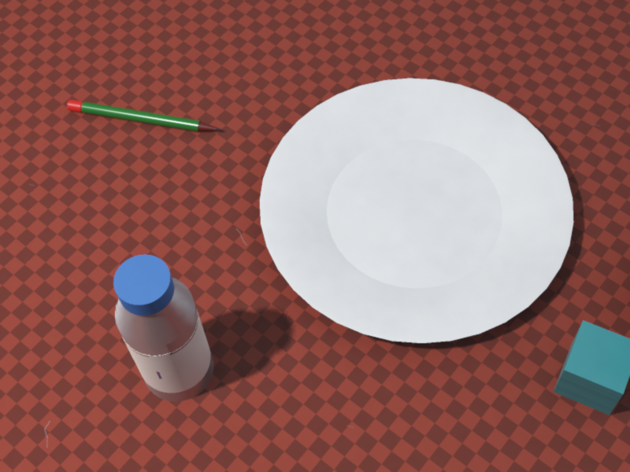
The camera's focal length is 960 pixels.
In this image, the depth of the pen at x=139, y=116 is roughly 0.70 m.
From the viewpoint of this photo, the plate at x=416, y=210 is 0.66 m away.
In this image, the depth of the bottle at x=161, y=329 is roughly 0.52 m.
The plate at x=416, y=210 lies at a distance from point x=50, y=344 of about 0.26 m.
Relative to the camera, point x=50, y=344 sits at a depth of 0.62 m.
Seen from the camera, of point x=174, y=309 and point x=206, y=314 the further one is point x=206, y=314.
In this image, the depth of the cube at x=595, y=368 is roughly 0.56 m.
